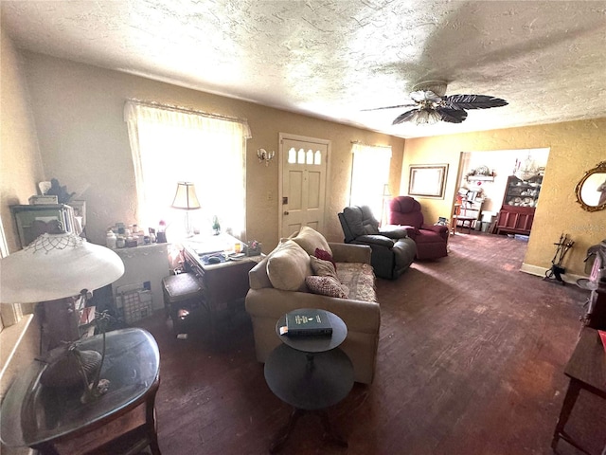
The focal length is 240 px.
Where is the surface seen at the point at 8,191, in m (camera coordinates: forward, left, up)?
(1.34, 1.67, 0.20)

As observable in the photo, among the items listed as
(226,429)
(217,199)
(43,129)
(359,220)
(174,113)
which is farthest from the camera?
(359,220)

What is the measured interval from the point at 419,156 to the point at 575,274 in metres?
3.20

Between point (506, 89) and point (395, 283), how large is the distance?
2495 millimetres

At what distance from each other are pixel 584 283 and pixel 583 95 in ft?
7.29

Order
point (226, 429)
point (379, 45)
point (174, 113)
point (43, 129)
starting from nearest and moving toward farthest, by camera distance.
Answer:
point (226, 429)
point (379, 45)
point (43, 129)
point (174, 113)

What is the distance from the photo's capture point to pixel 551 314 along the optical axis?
2.69 m

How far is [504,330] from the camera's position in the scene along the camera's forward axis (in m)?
2.37

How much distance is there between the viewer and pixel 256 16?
4.49 ft

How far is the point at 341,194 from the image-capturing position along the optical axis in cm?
446

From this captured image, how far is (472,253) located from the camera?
4867mm

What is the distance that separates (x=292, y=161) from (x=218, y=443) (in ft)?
10.5

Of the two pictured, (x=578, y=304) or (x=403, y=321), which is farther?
(x=578, y=304)

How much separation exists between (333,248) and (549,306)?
2.70 m

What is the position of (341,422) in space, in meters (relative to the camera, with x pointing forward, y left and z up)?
(1.42, -0.23, -1.17)

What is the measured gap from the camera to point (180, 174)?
2672 mm

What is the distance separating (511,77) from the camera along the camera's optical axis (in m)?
2.08

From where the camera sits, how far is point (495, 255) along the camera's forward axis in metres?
4.81

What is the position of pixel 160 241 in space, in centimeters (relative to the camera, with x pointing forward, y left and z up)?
(248, 150, -14)

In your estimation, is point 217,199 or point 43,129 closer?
point 43,129

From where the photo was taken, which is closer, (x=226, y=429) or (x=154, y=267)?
(x=226, y=429)

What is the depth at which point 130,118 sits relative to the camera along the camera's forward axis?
7.47 feet

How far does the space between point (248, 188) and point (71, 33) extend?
1.98 m
